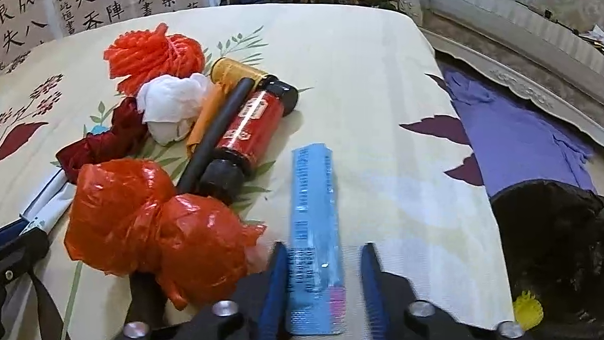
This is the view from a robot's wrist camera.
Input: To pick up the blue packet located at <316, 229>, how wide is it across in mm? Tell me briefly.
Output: 20 mm, roughly.
